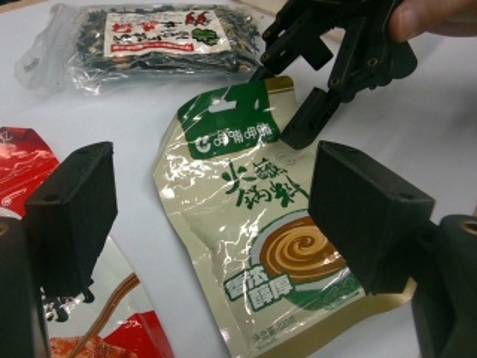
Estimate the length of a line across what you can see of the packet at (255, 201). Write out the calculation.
True span ≈ 17.0 cm
Edge pixels: (199, 95), (329, 339)
Span in pixels = √((329 − 199)² + (339 − 95)²) = 276 px
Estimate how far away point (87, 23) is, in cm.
34.4
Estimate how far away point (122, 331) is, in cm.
14.6
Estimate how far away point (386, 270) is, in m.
0.078
